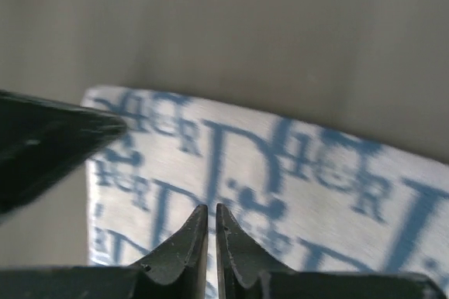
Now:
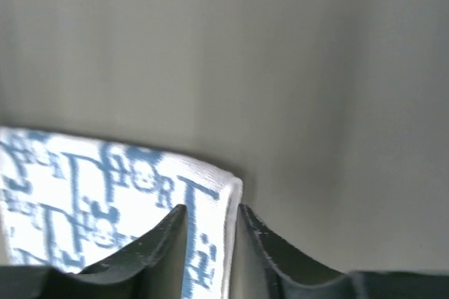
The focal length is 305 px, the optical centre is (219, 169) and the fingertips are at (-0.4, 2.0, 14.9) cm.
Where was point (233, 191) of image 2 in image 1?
out of view
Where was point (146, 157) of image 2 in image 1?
[353, 147]
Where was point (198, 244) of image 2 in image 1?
[418, 269]
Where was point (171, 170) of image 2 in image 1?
[394, 170]
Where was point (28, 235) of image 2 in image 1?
[126, 216]
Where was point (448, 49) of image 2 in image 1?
out of view
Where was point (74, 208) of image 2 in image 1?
[210, 193]
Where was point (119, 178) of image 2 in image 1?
[294, 167]
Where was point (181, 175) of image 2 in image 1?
[412, 180]
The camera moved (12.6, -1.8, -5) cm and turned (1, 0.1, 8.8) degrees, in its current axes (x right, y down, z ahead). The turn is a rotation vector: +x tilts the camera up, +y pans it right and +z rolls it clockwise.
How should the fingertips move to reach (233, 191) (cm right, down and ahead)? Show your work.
In image 1: out of view, so can't triangulate
Depth ≈ 18.2 cm
Right of the camera = (x − centre x) × depth / focal length = (233 − 219) × 18.2 / 305 = 0.8 cm
Down from the camera = (y − centre y) × depth / focal length = (191 − 169) × 18.2 / 305 = 1.3 cm
From the fingertips = (right, down, depth) − fingertips = (0.8, 1.3, 18.2) − (-0.4, 2.0, 14.9) = (1.2, -0.7, 3.3) cm
Is that point where the fingertips would close? no
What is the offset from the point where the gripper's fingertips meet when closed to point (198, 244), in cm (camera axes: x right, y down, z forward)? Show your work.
In image 1: (418, 269)
Lens distortion: small
With the camera's turn undone = (418, 269) rotated by (-1, -0.1, -8.8) degrees = (432, 243)
Disparity in x = 432 − 198 = 234 px
Pixels from centre = 432 − 219 = 213 px
Depth = (focal length × move right − pixels from centre × move ahead) / disparity = (305 × 12.6 − 213 × (-5)) / 234 = (3843 − (-1065)) / 234 = 4908 / 234 = 21.0 cm
Right of the camera = (x − centre x) × depth / focal length = (198 − 219) × 21.0 / 305 = -1.4 cm
Down from the camera = (y − centre y) × depth / focal length = (244 − 169) × 21.0 / 305 = 5.2 cm
From the fingertips = (right, down, depth) − fingertips = (-1.4, 5.2, 21.0) − (-0.4, 2.0, 14.9) = (-1.0, 3.2, 6.1) cm
Is that point where the fingertips would close? no
